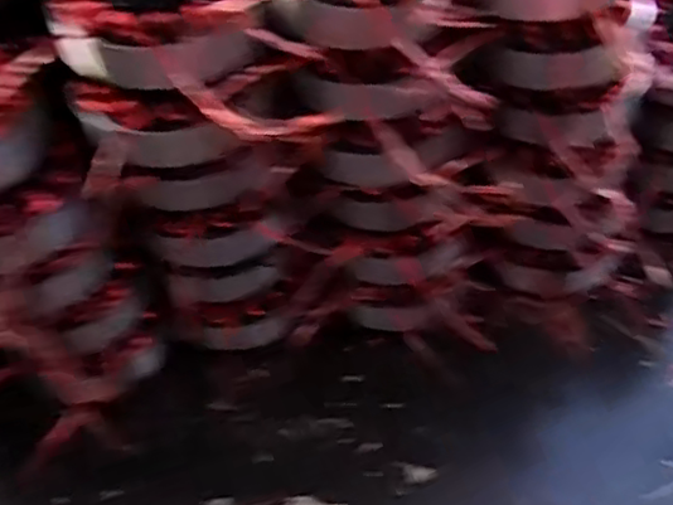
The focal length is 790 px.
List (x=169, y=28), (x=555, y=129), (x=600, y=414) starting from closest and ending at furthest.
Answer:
(x=169, y=28), (x=555, y=129), (x=600, y=414)

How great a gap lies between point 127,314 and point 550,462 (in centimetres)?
24.8

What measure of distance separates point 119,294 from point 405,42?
214 mm

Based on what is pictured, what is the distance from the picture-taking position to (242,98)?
1.212 feet

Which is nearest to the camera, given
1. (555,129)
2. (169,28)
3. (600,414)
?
(169,28)

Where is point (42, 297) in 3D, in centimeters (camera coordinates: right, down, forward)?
(-14.8, 2.3, 40.8)

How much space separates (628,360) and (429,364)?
12.2 cm

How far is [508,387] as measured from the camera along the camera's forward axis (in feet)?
1.508

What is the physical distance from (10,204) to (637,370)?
35.3 centimetres

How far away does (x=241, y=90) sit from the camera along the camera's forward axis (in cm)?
36.8

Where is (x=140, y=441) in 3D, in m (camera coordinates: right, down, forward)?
(-0.108, 0.105, 0.441)

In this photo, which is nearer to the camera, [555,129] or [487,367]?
[555,129]

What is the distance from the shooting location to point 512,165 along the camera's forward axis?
422 millimetres

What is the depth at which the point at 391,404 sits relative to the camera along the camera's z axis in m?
0.452

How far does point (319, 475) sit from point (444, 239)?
0.491 feet

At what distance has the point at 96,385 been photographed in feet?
1.467

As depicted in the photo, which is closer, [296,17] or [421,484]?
[296,17]

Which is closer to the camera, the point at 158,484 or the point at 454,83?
the point at 454,83

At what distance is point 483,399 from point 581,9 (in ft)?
0.730

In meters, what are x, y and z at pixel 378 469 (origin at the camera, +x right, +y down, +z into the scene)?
(0.023, 0.119, 0.428)

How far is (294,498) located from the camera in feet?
1.381

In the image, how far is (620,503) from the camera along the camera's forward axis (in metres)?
0.405

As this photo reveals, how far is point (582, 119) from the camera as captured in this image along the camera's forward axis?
0.393m
